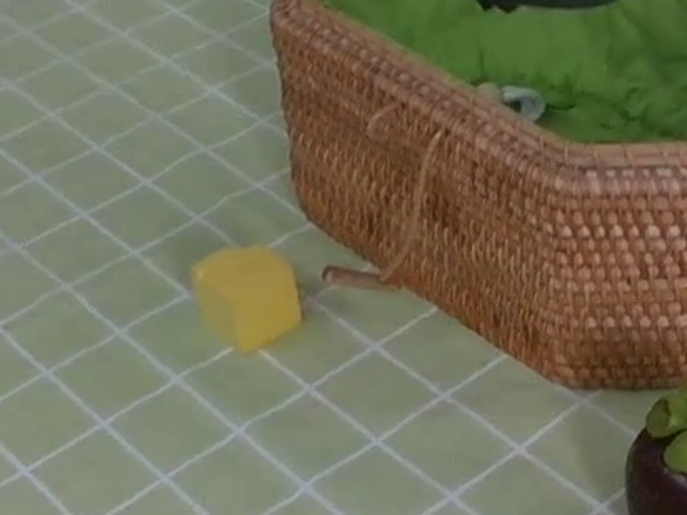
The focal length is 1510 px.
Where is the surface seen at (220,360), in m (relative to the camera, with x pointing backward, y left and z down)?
(-0.708, 0.057, 0.048)

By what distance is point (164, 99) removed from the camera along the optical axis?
898 mm

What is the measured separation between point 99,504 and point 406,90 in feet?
0.71

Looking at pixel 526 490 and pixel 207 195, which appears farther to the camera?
pixel 207 195

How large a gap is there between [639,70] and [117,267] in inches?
11.02

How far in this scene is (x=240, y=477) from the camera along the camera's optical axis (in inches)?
25.46

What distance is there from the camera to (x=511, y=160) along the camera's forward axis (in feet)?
1.98

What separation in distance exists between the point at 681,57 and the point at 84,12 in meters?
0.42

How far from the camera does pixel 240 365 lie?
2.312 ft

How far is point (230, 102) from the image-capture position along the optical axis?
34.95 inches

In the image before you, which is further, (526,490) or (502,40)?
(502,40)

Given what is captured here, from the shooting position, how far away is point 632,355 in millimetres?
641

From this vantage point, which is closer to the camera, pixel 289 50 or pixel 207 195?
pixel 289 50

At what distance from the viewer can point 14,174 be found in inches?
33.57

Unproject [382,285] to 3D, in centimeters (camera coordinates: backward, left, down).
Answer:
(-73.3, -1.9, 1.4)

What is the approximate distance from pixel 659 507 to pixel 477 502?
8.5 cm

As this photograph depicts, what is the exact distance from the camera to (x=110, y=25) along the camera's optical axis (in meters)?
0.98

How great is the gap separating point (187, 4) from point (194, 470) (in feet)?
1.38

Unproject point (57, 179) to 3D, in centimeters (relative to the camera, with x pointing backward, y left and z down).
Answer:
(-84.5, 15.5, -4.2)

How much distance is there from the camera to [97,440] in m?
0.68

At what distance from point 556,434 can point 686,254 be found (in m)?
0.10
